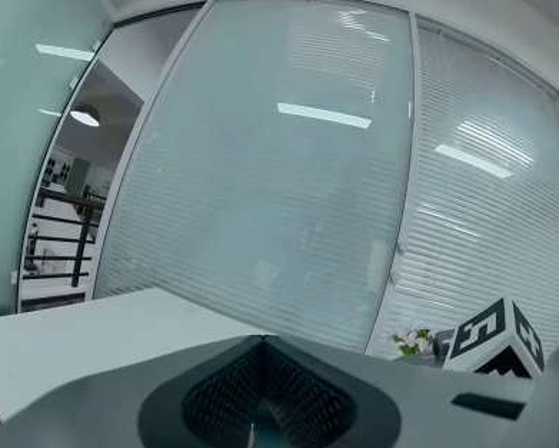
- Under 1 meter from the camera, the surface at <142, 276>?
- Yes
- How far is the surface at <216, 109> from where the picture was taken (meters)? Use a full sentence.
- The surface at <216, 109> lies at roughly 0.830 meters from the camera.
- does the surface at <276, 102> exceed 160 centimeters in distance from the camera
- No
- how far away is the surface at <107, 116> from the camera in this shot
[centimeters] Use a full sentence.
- The surface at <107, 116> has a depth from the camera of 284.0 centimeters.
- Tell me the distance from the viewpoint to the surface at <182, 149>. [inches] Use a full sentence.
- The distance from the camera to the surface at <182, 149> is 32.4 inches.
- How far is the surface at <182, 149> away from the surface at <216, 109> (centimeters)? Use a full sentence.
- Measured in 3D, the distance from the surface at <182, 149> to the surface at <216, 109> is 22.3 centimeters.
